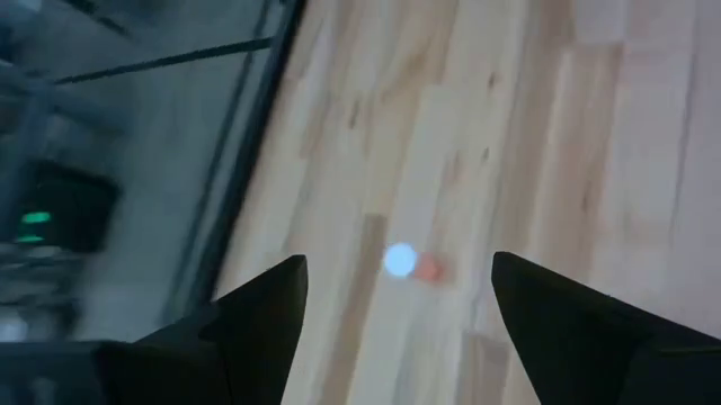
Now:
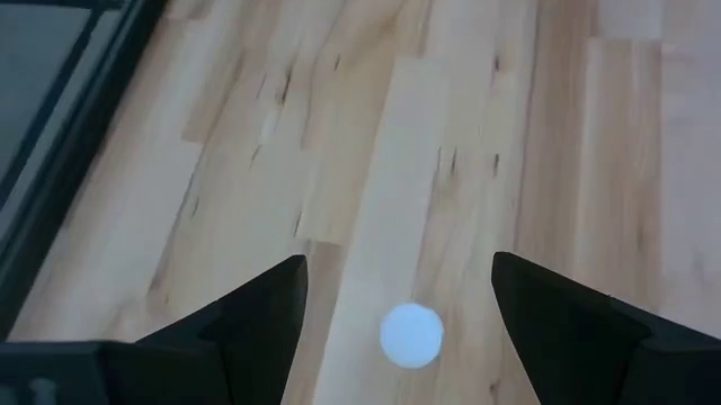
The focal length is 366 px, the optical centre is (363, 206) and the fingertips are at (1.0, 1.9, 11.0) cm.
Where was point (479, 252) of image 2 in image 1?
[471, 217]
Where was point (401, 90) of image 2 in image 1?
[425, 110]
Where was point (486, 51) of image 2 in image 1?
[484, 72]
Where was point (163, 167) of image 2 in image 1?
[288, 175]
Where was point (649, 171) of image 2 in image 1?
[598, 153]
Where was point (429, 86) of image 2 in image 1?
[444, 104]
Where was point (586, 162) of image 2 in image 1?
[551, 148]
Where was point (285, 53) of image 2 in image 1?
[353, 92]
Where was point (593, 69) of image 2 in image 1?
[563, 72]
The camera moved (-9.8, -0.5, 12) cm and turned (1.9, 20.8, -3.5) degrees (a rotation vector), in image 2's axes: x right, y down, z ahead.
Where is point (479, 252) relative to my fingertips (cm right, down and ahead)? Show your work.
Same point in image 1: (471, 217)
Lens distortion: small
With the camera's turn undone = (471, 217) rotated by (-1.9, -20.8, 3.5) degrees = (334, 231)
Shift in x = 334 - 479 = -145 px
Pixels from centre = 334 - 363 = -29 px
Depth = (focal length * move right - pixels from centre * move ahead) / shift = (366 * (-9.8) - (-29) * 12) / (-145) = (-3586.8 - (-348)) / (-145) = -3238.8 / (-145) = 22.3 cm
Right of the camera = (x - centre x) * depth / focal length = (479 - 363) * 22.3 / 366 = 7.1 cm
Down from the camera = (y - centre y) * depth / focal length = (252 - 206) * 22.3 / 366 = 2.8 cm
From the fingertips = (right, down, depth) - fingertips = (7.1, 2.8, 22.3) - (1.0, 1.9, 11.0) = (6.1, 0.9, 11.3) cm
Between the fingers? no
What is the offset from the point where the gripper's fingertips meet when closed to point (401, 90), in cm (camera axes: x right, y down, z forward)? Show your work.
Same point in image 1: (425, 110)
Lens distortion: small
With the camera's turn undone = (425, 110) rotated by (-1.9, -20.8, 3.5) degrees = (296, 123)
Shift in x = 296 - 401 = -105 px
Pixels from centre = 296 - 363 = -67 px
Depth = (focal length * move right - pixels from centre * move ahead) / shift = (366 * (-9.8) - (-67) * 12) / (-105) = (-3586.8 - (-804)) / (-105) = -2782.8 / (-105) = 26.5 cm
Right of the camera = (x - centre x) * depth / focal length = (401 - 363) * 26.5 / 366 = 2.8 cm
Down from the camera = (y - centre y) * depth / focal length = (90 - 206) * 26.5 / 366 = -8.4 cm
From the fingertips = (right, down, depth) - fingertips = (2.8, -8.4, 26.5) - (1.0, 1.9, 11.0) = (1.8, -10.3, 15.5) cm
Between the fingers? no
